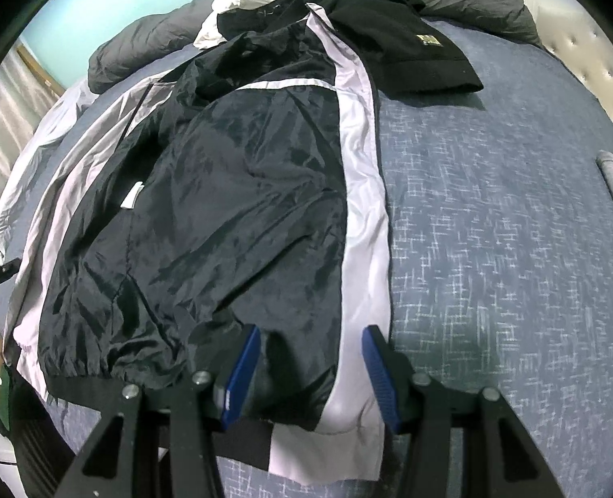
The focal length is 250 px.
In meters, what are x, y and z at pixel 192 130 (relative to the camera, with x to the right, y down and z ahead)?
(-0.116, -0.123, 0.213)

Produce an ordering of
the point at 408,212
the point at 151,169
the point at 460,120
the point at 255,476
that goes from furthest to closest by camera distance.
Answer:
the point at 151,169 → the point at 460,120 → the point at 408,212 → the point at 255,476

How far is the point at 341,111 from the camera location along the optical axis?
23.2 centimetres

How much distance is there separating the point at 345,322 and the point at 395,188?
133mm

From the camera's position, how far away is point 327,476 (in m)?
0.10

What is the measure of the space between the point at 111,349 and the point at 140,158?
247 mm

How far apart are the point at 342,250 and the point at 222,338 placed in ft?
0.29

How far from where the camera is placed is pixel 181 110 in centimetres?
22.8

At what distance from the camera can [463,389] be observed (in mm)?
118

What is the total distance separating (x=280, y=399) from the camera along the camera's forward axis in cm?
11.0

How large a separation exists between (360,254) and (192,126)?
212mm

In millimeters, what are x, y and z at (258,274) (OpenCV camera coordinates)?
(-29, 16, 149)

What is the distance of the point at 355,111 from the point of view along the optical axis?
0.757 feet

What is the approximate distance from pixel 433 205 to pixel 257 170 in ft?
0.50

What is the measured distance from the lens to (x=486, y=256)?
157 mm

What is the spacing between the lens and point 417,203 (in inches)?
7.55

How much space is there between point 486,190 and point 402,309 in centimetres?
14.5

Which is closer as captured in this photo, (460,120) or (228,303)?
(228,303)

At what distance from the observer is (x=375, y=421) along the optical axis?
0.12m

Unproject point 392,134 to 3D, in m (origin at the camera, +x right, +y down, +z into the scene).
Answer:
(0.089, -0.122, 0.231)

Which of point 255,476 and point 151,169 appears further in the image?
point 151,169

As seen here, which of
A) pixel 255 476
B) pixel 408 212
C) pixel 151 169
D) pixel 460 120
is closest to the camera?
pixel 255 476

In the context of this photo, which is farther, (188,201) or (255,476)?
(188,201)
